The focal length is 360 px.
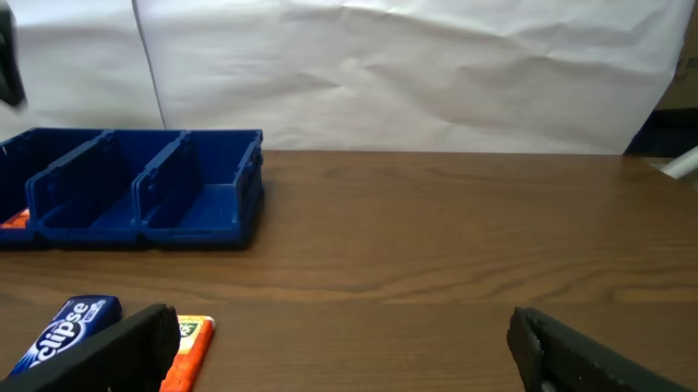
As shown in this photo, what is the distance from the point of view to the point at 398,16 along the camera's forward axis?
511 mm

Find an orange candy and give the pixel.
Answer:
(187,337)

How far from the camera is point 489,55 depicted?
539mm

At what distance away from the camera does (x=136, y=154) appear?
47.0cm

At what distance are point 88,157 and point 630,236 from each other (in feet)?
2.103

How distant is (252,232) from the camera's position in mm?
409

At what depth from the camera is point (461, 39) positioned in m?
0.528

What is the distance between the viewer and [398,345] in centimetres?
28.4

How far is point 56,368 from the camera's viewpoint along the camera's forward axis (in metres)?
0.060

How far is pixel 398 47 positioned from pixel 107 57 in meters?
0.433

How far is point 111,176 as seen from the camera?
0.449 metres

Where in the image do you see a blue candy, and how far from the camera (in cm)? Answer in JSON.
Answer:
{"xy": [66, 327], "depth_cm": 26.1}

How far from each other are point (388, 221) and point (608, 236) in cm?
25.8

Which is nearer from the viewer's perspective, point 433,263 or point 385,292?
point 385,292

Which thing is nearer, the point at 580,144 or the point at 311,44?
the point at 311,44

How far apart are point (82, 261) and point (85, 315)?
0.386 feet

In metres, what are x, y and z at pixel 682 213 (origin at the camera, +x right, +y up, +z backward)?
(0.439, -0.019, -0.465)

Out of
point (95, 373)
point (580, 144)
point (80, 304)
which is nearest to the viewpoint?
point (95, 373)

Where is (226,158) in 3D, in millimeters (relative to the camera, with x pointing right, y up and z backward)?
(-163, 56, -481)
